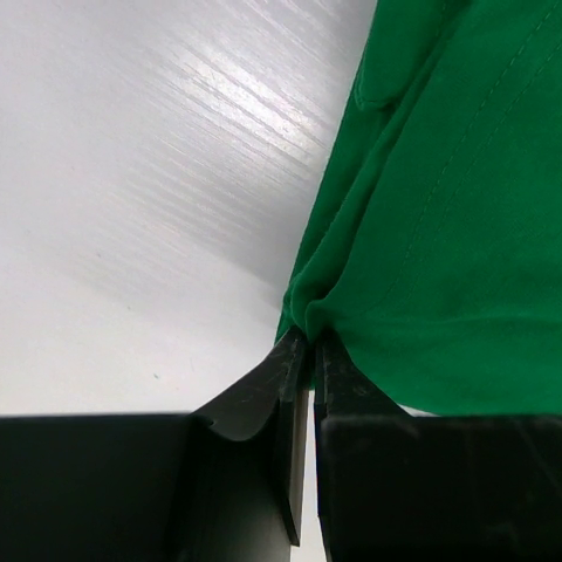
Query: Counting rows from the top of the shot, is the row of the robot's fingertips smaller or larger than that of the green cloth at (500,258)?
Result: larger
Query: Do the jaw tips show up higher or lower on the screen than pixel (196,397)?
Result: higher
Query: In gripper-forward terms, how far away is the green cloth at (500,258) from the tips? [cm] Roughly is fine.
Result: 1
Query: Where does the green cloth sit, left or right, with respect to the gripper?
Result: right
